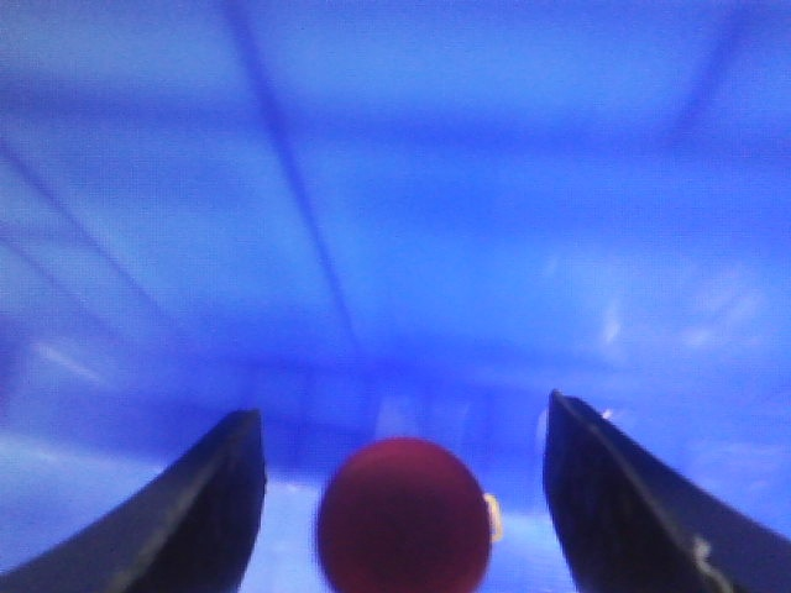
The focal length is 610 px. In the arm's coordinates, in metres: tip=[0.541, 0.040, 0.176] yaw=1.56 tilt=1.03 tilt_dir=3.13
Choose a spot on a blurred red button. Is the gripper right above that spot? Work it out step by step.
Blurred red button: at (398, 517)
Where the gripper would land: (407, 507)
Gap right in the picture ≈ -0.002 m
Gap up in the picture ≈ -0.001 m
Picture right, in the arm's axes = (cos(yaw), sin(yaw)) = (cos(1.56), sin(1.56)) = (0.011, 1.000)
Picture up, in the arm's axes = (-sin(yaw), cos(yaw)) = (-1.000, 0.011)
Move = gap right × picture right + gap up × picture up = -0.002 × (0.011, 1.000) + (-0.001) × (-1.000, 0.011) = (0.001, -0.002) m
Target = tip + move = (0.541, 0.040) + (0.001, -0.002) = (0.542, 0.038) m
Length of the move = √(0.001² + (-0.002)²) = 0.002 m
Lined up (within 0.02 m)? 0.002 < 0.02, so yes
